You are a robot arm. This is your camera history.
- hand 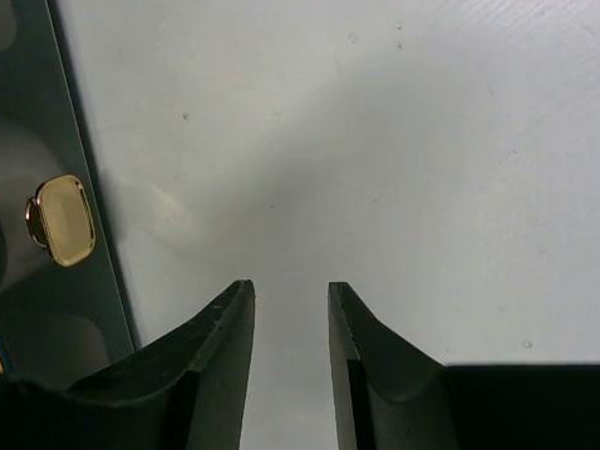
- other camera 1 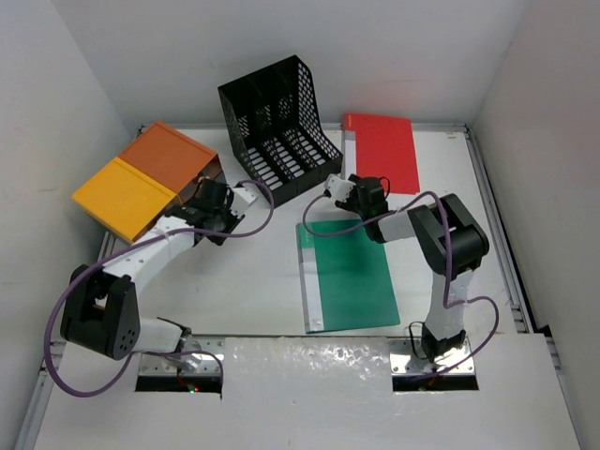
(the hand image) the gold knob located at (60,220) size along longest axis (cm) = 3.8
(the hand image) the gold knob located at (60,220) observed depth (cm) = 20.7
